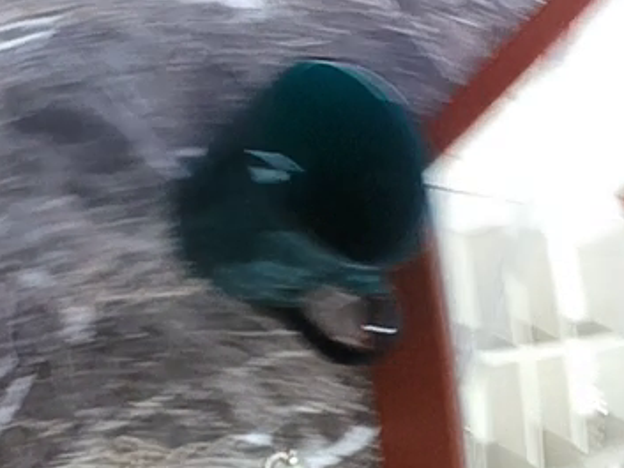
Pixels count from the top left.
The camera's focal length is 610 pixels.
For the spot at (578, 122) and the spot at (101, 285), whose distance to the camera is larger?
the spot at (578, 122)
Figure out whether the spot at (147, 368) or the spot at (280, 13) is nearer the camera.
the spot at (147, 368)
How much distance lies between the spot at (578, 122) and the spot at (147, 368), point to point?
26.0 centimetres
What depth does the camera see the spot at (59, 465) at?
21.3 centimetres
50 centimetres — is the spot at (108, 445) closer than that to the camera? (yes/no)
yes
